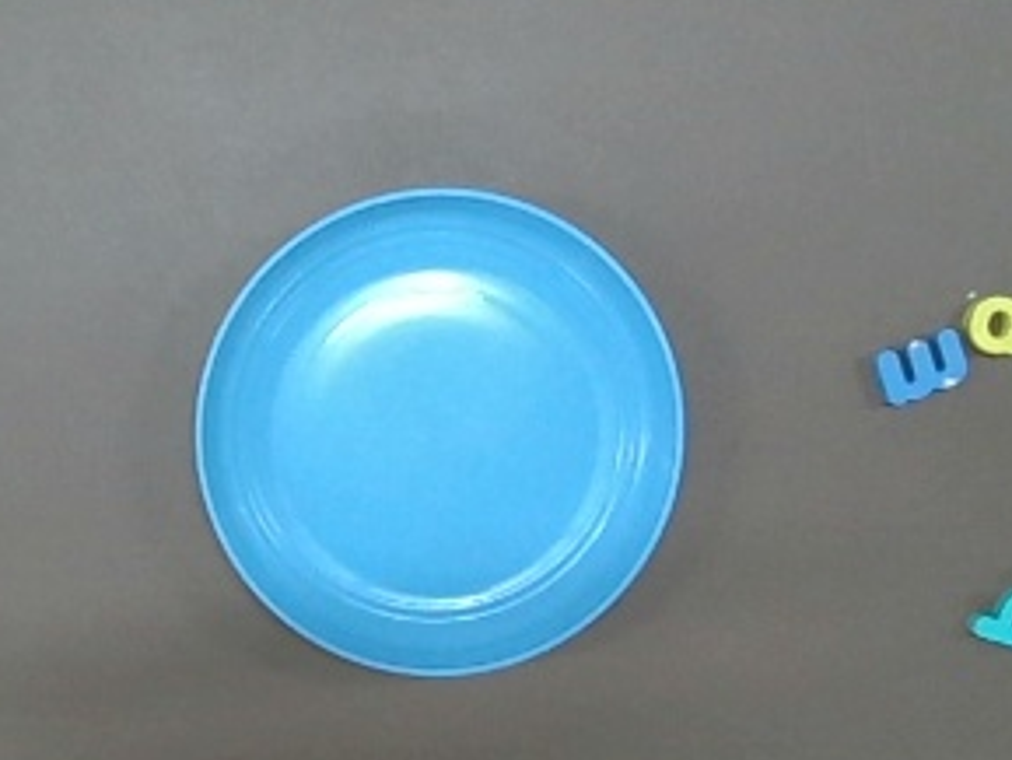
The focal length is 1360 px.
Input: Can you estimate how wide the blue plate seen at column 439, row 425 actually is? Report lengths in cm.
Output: 19.6 cm.
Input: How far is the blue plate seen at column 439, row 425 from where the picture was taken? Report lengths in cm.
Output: 56.4 cm.
